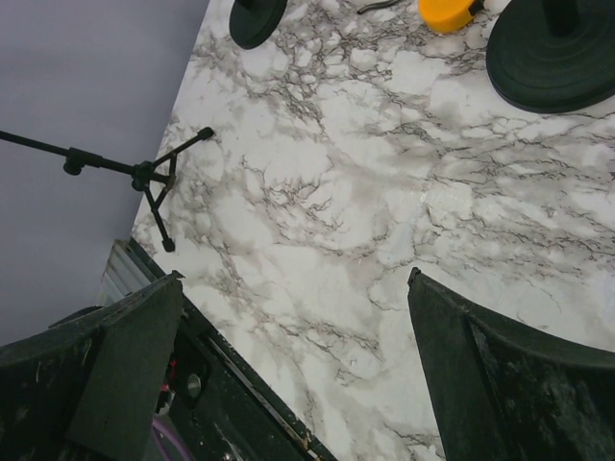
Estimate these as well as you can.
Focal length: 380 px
1. Relative to the camera, is the tripod stand at [144, 178] farther off than the surface at [36, 356]? Reply YES or NO.
YES
2. Relative to the camera, is the surface at [166, 302] farther off than the surface at [102, 170]? Reply YES or NO.
NO
3. Relative to the camera, is the surface at [417, 406] farther off than the surface at [437, 313]? Reply YES or NO.
YES
4. Relative to the camera, is the surface at [225, 304] farther off than the surface at [118, 218]? Reply YES or NO.
NO
